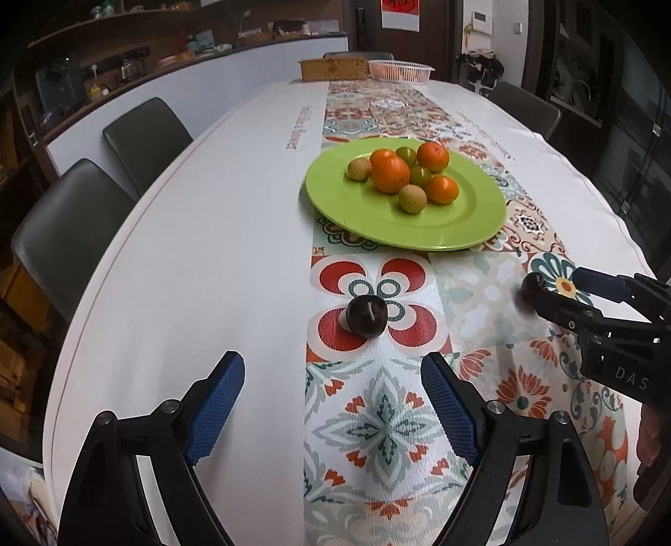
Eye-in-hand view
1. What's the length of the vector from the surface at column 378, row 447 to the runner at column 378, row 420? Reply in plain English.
Estimated: 1.7 centimetres.
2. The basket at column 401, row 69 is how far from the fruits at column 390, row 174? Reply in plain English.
Roughly 86.6 centimetres.
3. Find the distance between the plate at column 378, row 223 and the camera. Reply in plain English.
The depth is 21.6 centimetres.
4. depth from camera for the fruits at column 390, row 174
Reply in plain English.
About 22.9 centimetres from the camera.
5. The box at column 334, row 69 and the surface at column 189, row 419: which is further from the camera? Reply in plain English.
Looks like the box at column 334, row 69.
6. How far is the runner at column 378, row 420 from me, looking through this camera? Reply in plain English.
13.8 centimetres, roughly.
